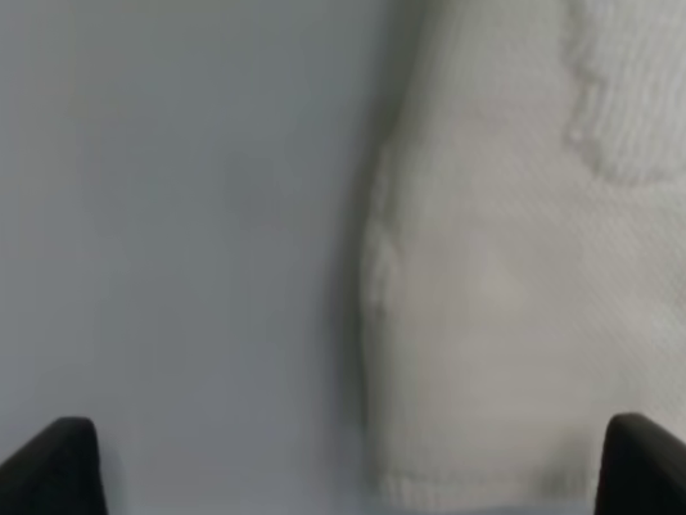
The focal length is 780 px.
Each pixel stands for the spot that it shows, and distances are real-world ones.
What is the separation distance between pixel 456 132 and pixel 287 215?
2.8 centimetres

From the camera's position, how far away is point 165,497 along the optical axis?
0.136 metres

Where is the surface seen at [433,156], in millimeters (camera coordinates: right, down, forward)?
(12, -14, 104)

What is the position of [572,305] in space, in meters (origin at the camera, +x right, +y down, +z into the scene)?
(0.033, 0.007, 0.116)

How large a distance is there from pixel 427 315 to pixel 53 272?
0.057 metres

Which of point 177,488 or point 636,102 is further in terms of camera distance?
point 177,488

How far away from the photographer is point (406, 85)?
0.108 metres

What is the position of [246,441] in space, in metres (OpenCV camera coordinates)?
(-0.016, 0.031, 0.132)

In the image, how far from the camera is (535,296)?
0.114 meters

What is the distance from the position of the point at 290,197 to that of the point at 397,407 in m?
0.035

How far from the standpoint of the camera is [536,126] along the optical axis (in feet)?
0.341

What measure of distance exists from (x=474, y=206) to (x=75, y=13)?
2.35 inches

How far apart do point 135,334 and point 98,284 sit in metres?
0.010

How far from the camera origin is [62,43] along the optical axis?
106 millimetres

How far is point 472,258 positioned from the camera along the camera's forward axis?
0.110 meters

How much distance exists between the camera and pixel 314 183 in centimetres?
11.4

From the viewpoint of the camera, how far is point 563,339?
4.63 inches

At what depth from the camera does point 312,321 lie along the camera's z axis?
123 millimetres

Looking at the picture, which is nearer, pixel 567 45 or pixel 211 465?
pixel 567 45
